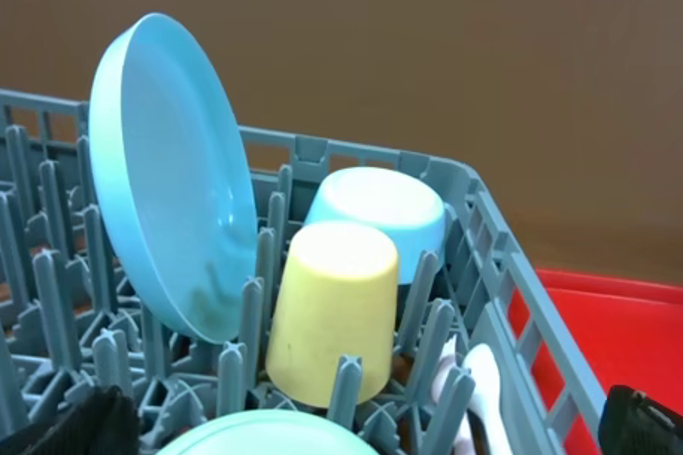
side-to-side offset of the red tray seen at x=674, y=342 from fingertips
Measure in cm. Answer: Close to 26.8 cm right.
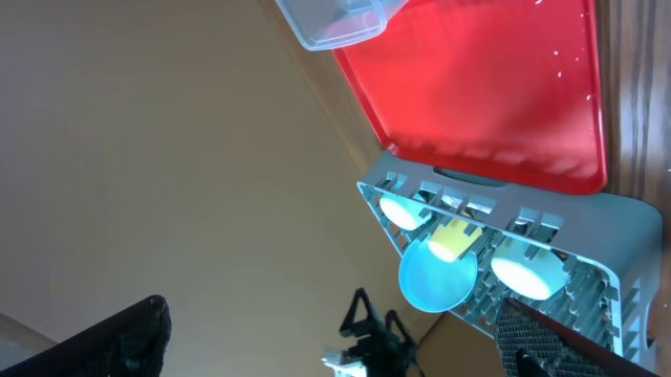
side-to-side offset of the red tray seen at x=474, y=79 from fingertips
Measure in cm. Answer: Close to 18.7 cm right.
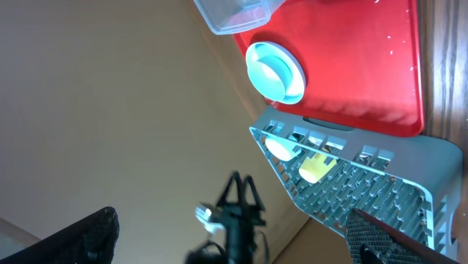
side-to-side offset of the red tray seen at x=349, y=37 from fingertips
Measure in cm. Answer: Close to 19.8 cm right.
